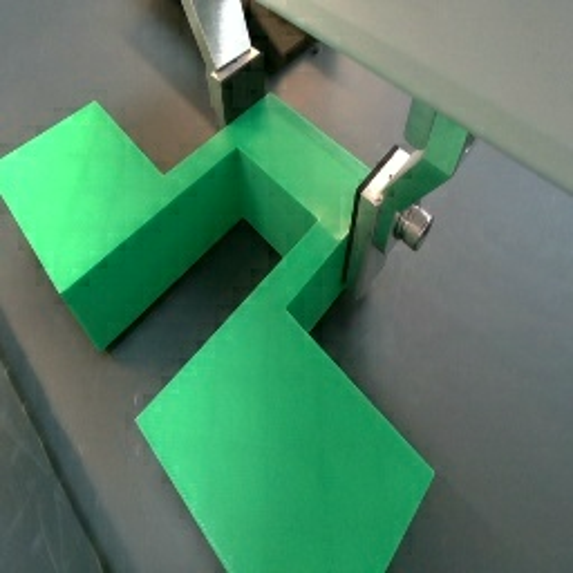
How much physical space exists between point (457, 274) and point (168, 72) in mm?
180

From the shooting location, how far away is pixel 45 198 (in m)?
0.134

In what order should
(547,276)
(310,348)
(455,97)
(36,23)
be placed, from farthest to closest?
(36,23) > (547,276) > (310,348) > (455,97)

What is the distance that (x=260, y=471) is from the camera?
9.1 cm

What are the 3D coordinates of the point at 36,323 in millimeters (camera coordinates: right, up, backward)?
(-97, -11, -138)

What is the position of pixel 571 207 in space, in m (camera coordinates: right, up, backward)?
(0.144, 0.029, -0.171)

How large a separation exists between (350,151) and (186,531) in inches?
5.74

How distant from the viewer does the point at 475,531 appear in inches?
4.41

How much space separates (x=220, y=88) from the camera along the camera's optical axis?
144 mm

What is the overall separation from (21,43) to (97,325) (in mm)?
174

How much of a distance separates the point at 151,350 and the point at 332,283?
0.073 m

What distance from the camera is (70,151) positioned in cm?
14.6

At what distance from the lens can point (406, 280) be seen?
15.1 cm

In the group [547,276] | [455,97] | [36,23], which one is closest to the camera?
[455,97]

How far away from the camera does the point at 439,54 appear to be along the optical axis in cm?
6.0

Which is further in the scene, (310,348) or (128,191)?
(128,191)

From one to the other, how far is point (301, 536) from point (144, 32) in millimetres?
239

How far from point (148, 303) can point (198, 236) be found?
3.2cm

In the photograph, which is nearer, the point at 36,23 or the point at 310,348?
the point at 310,348

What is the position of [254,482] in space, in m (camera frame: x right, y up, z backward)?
(-0.007, -0.038, -0.090)

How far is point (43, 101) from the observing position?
7.64 inches

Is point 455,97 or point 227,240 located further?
point 227,240

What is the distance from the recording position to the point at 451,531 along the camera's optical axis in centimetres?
11.2
